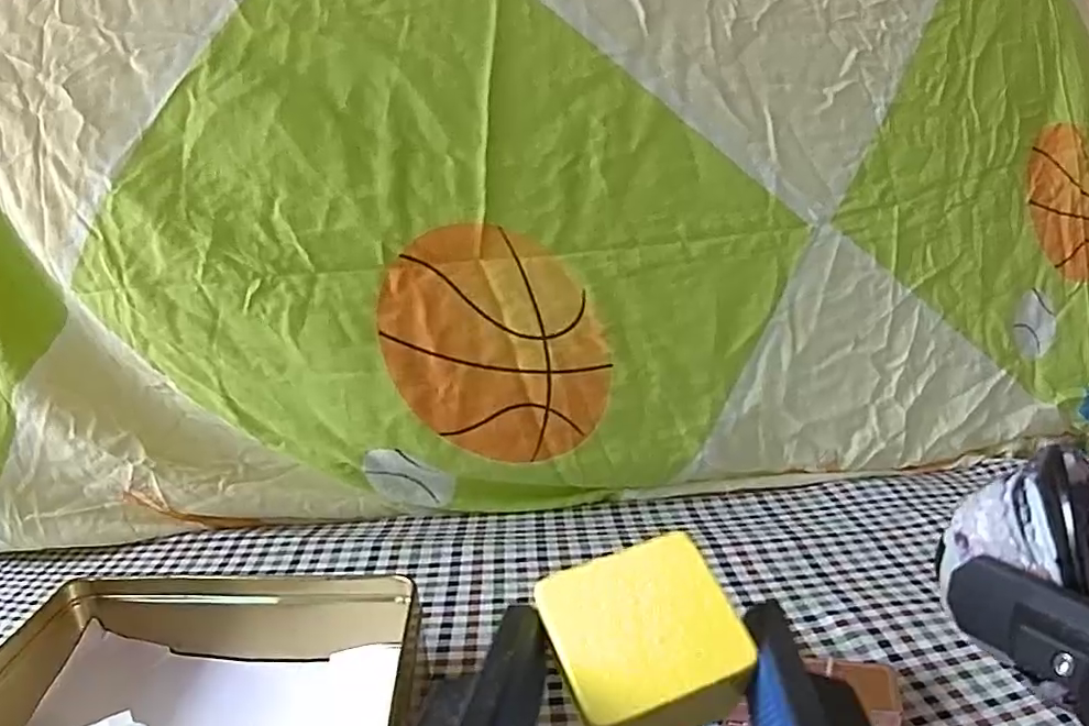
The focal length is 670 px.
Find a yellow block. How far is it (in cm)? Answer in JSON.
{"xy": [657, 656], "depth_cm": 10.2}
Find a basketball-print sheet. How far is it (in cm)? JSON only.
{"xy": [327, 110], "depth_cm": 34.6}
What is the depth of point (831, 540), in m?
0.438
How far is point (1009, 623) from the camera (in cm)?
12.6
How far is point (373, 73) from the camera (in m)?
0.349
